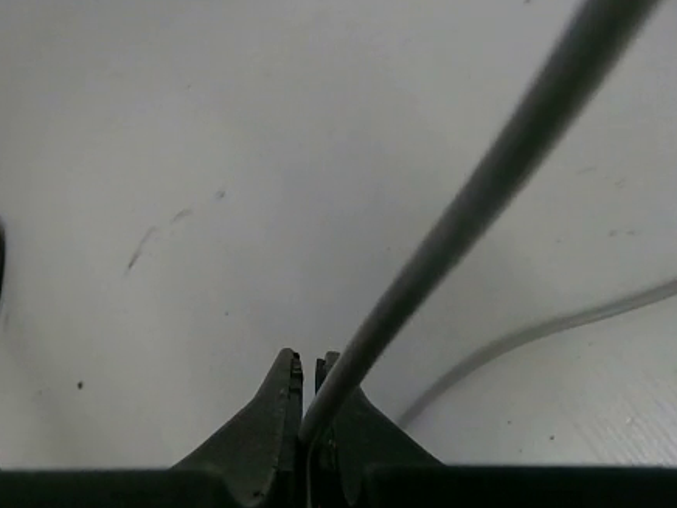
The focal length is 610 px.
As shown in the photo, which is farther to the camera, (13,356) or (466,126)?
(13,356)

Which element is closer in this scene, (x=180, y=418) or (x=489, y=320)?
(x=489, y=320)

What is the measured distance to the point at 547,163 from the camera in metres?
0.24

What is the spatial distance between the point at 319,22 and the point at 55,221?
0.545 ft

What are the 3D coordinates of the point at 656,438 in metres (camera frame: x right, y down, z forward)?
(0.106, 0.062, 0.205)

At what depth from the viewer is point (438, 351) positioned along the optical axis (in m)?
0.23

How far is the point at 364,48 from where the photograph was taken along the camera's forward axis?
272 mm

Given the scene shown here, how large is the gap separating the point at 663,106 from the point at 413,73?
0.316 ft

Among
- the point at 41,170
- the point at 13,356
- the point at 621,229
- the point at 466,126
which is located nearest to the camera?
the point at 621,229

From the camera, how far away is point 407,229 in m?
0.25

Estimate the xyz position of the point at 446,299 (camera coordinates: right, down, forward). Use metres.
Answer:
(0.041, 0.017, 0.237)

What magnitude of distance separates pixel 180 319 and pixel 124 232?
0.183 ft

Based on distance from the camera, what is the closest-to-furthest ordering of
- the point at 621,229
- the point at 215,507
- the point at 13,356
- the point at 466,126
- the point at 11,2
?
the point at 215,507 → the point at 621,229 → the point at 466,126 → the point at 13,356 → the point at 11,2

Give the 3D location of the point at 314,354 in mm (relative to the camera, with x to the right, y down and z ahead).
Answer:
(-10, 41, 249)

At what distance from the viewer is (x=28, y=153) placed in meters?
0.33

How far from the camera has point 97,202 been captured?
11.93 inches

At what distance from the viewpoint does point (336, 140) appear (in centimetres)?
26.7

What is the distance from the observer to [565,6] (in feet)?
0.81

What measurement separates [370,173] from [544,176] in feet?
0.23

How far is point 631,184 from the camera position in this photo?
22.5 centimetres

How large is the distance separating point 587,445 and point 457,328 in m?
0.06

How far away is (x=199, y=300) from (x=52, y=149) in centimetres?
12.9

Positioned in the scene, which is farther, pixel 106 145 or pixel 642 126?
pixel 106 145
